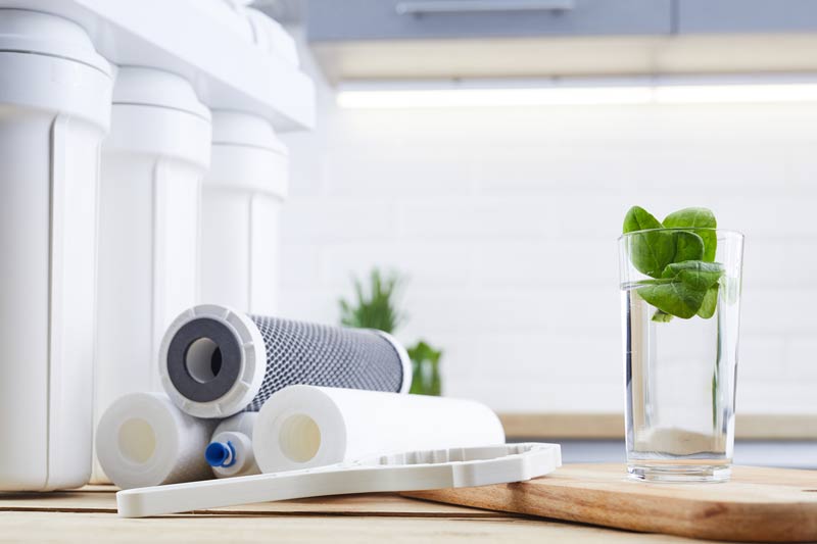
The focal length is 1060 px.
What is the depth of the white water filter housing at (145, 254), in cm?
88.0
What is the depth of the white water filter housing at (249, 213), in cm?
106.2
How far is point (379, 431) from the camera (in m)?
0.717
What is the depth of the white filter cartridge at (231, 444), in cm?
75.8
